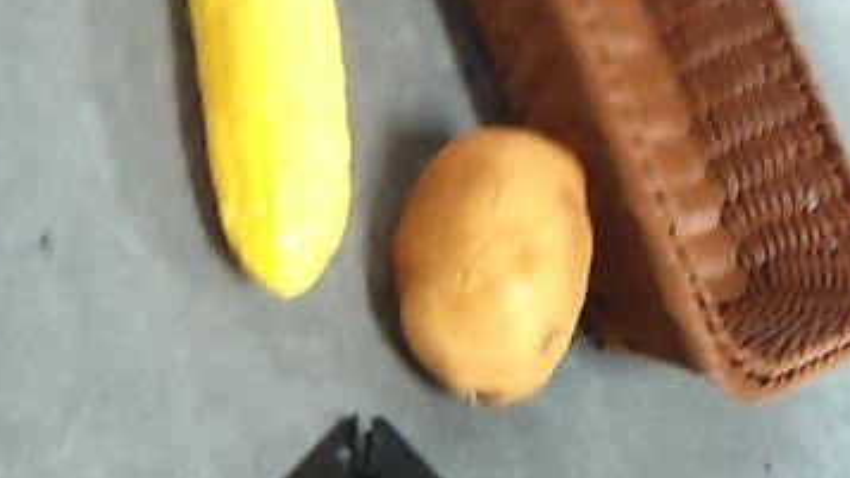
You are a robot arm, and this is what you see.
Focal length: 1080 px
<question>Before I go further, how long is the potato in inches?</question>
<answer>Approximately 3.5 in.</answer>
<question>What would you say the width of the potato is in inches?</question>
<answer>Approximately 2.4 in.</answer>
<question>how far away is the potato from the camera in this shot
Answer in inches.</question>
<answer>Approximately 12.7 in.</answer>
